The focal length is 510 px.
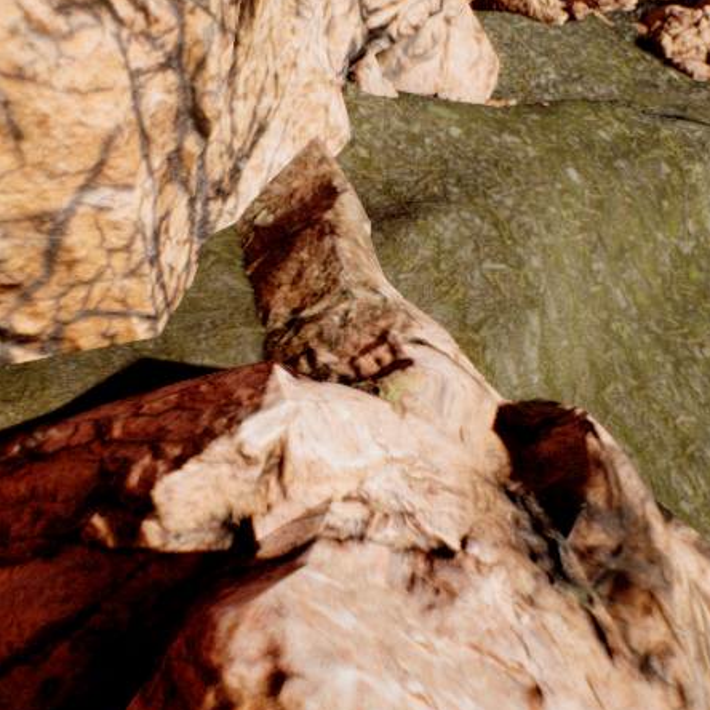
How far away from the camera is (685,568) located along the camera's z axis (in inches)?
555

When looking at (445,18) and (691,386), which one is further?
(445,18)

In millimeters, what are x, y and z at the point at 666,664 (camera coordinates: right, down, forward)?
(6424, 6282, 10988)

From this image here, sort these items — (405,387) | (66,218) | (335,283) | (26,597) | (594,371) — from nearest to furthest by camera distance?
1. (26,597)
2. (66,218)
3. (405,387)
4. (335,283)
5. (594,371)

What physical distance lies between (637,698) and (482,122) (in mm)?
26193

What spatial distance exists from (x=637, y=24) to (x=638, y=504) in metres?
69.6

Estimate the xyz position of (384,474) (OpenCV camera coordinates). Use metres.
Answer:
(0.69, 2.56, 11.69)

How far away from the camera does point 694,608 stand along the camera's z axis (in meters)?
12.7

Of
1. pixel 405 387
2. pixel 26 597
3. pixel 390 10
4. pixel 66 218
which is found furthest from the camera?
pixel 390 10

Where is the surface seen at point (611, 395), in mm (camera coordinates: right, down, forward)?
(10606, 1595, 20857)

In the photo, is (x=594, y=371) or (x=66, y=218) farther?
(x=594, y=371)

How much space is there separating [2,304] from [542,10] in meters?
64.5

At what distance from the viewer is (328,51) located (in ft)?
66.8

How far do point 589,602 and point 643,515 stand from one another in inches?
132

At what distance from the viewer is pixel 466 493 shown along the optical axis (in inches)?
514

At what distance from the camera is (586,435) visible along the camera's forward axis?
14723 mm

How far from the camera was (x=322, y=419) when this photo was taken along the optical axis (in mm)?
10869

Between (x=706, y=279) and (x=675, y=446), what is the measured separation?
48.1 ft

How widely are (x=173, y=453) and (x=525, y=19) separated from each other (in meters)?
64.3

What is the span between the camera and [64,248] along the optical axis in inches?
453

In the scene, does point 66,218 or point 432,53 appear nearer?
point 66,218

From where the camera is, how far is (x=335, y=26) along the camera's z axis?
2118cm

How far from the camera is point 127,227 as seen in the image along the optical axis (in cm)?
1215
